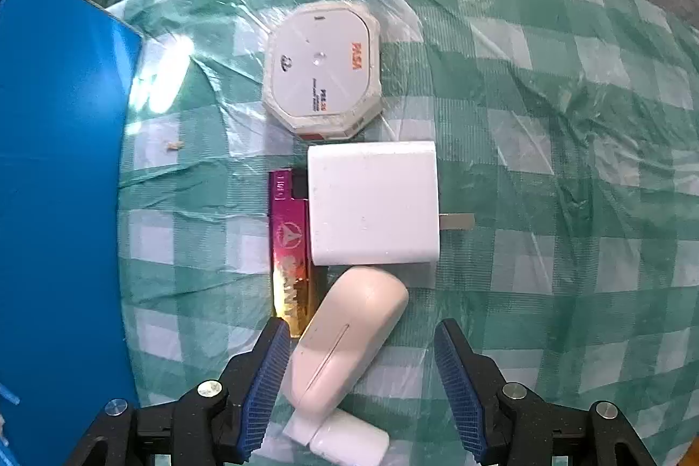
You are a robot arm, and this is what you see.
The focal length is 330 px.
### Does a 4 in opening suffice to grasp the white block seen at <372, 195> across its width?
A. No B. Yes
B

### depth from camera for the white block seen at <372, 195>
A. 4.9 in B. 3.2 in
A

